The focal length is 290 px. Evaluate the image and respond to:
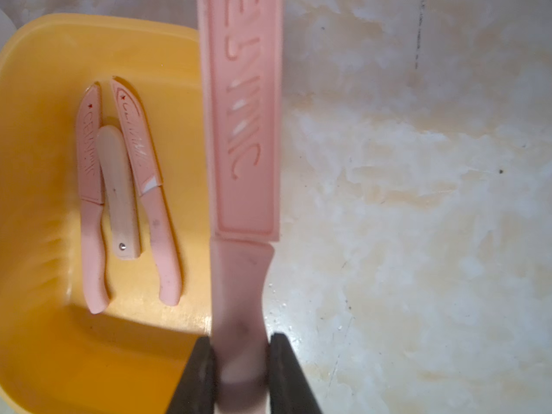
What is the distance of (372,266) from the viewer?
23.9 cm

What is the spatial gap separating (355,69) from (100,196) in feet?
0.724

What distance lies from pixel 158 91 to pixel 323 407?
0.273 meters

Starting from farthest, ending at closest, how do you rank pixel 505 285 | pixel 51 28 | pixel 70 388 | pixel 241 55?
pixel 505 285
pixel 70 388
pixel 51 28
pixel 241 55

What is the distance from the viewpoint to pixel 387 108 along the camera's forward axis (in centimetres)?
22.4

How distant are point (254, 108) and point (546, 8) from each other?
25.2cm

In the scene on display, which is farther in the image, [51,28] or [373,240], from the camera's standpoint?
[373,240]

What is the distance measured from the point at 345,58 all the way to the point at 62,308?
0.992 feet

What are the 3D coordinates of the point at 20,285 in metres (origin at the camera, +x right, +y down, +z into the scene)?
(-0.194, 0.055, 0.200)

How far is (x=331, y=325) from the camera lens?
9.62 inches

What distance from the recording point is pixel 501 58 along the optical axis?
221mm

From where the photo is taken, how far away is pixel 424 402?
0.827 ft

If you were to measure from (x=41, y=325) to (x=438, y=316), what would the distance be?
315 millimetres

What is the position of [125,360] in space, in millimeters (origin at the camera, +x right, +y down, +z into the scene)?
(-130, 123, 242)

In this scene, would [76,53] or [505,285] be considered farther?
[505,285]

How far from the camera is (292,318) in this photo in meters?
0.244

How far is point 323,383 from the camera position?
250 mm

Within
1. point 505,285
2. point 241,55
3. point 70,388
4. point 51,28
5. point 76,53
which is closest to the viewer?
point 241,55

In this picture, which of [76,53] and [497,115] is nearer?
[76,53]

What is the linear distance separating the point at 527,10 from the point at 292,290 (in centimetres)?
24.5

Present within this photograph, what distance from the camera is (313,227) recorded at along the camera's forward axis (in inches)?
9.25

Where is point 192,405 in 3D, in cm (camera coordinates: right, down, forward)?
(-2.0, 4.3, 6.7)

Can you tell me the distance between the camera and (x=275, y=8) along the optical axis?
74 mm
